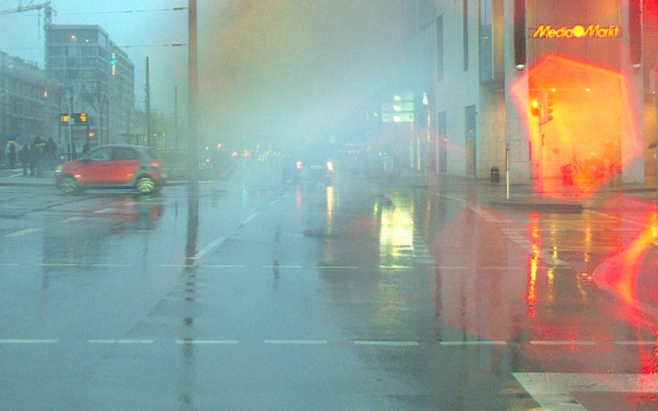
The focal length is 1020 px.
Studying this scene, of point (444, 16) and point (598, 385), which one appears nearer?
point (598, 385)

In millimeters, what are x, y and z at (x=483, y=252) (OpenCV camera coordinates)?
(7686, 2206, 51343)

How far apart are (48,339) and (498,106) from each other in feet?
147

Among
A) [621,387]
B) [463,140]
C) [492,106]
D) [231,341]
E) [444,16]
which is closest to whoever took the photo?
[621,387]

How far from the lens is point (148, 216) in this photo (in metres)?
33.0

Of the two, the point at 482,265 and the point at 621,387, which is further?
the point at 482,265

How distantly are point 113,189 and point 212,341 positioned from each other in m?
25.9

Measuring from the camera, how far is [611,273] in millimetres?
12654

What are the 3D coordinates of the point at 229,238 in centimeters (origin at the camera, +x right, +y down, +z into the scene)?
(-160, 50, 1648)

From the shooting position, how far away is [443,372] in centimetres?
5603

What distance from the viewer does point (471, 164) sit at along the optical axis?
5444cm

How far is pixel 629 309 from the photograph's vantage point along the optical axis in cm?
997

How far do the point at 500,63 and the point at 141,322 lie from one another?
4142 centimetres

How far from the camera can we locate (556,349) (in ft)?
26.2

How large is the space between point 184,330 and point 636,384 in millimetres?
3727

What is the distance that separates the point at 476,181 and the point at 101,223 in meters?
28.3

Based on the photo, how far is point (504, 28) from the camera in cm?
4551

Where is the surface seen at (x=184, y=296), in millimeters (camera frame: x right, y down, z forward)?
(-1471, 876, 10455)

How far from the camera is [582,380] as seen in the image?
677 cm

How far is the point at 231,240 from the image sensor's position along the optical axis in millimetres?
15894

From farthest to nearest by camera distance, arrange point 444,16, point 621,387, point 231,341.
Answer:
point 444,16, point 231,341, point 621,387

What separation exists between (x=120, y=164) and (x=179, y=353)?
2604 cm

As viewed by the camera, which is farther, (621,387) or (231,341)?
(231,341)
